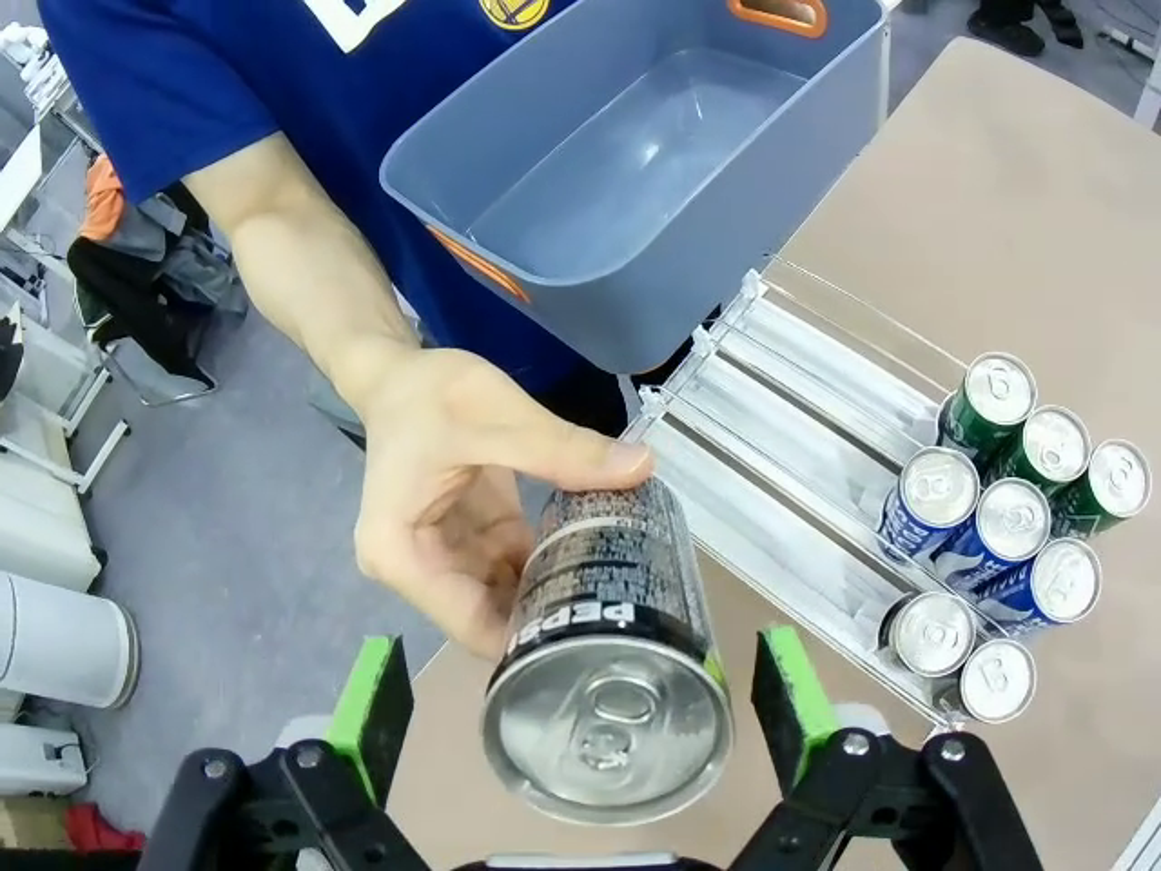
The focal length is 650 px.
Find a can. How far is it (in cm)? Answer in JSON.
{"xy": [606, 724], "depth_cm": 11.6}
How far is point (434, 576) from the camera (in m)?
0.208
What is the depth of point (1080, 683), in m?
0.388
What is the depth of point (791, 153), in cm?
30.6
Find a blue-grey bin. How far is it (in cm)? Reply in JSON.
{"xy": [643, 149], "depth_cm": 42.0}
